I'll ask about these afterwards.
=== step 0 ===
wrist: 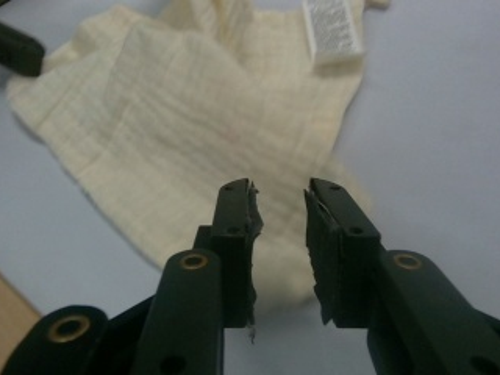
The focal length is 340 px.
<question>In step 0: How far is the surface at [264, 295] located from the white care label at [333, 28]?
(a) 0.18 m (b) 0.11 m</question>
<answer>(a) 0.18 m</answer>
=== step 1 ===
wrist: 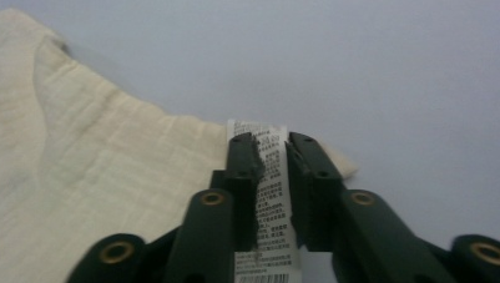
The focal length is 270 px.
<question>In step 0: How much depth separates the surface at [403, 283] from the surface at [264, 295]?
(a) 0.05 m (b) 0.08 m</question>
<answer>(b) 0.08 m</answer>
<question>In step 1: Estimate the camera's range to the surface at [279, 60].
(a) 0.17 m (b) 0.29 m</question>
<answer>(a) 0.17 m</answer>
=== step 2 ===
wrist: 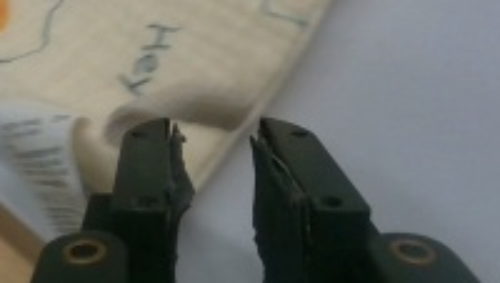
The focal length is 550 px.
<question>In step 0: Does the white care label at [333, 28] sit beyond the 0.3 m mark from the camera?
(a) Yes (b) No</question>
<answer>(b) No</answer>
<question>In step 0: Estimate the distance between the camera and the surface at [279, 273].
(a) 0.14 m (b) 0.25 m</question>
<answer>(a) 0.14 m</answer>
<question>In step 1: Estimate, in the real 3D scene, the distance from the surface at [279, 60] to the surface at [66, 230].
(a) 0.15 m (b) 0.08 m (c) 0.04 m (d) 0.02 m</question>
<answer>(a) 0.15 m</answer>
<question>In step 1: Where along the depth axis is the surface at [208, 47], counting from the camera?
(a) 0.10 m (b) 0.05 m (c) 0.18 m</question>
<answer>(c) 0.18 m</answer>
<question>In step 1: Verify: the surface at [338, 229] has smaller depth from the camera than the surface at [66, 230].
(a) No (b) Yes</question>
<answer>(b) Yes</answer>
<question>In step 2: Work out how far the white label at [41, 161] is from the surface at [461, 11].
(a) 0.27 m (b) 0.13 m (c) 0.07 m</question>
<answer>(b) 0.13 m</answer>
